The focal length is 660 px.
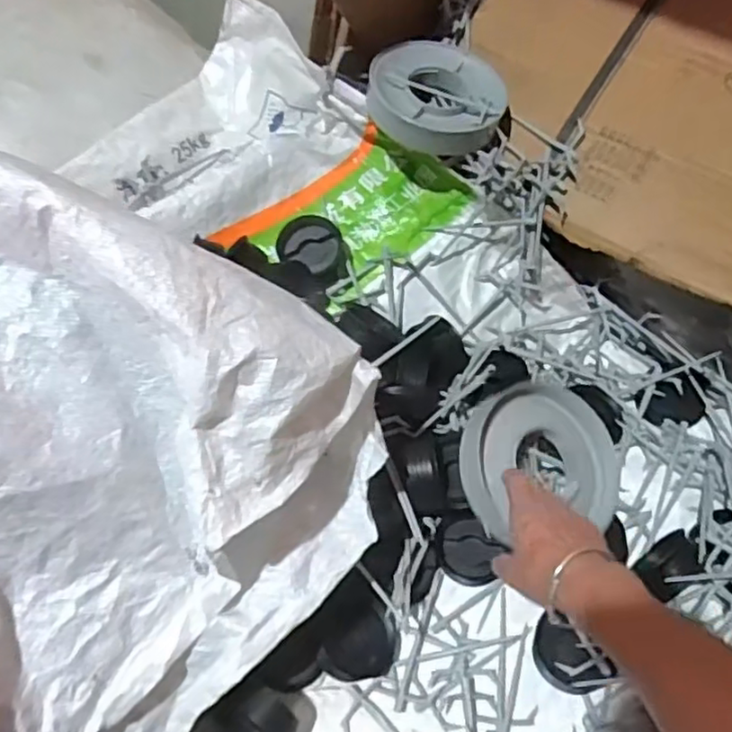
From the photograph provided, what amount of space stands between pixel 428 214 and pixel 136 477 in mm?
476

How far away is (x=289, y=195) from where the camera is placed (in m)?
0.794

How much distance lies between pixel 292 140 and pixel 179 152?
0.468 ft

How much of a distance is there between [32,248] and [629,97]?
636 mm

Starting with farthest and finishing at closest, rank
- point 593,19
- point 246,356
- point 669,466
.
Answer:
point 593,19 > point 669,466 > point 246,356

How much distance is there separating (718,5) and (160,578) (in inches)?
31.99

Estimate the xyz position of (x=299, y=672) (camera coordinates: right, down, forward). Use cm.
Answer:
(-6.0, 27.8, 59.7)

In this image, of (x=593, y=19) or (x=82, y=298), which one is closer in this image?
(x=82, y=298)

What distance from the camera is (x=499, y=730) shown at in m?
0.579

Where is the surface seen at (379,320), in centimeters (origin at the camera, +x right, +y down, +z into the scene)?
(1.5, -5.1, 74.1)

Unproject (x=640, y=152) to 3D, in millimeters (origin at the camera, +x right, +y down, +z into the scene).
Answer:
(301, -234, 719)

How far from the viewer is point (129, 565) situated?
488 millimetres

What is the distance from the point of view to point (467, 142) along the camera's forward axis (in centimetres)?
71.7

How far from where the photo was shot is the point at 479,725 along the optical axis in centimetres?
58.2

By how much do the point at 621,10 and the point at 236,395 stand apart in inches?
29.88

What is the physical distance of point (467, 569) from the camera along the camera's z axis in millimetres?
665

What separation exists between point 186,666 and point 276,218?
489 mm

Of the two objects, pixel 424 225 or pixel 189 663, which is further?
pixel 424 225

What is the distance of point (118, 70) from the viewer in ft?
2.677

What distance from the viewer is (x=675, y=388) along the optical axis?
0.721 meters

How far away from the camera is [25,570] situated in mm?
463

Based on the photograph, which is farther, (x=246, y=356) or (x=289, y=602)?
(x=289, y=602)

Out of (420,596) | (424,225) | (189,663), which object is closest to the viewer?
(189,663)
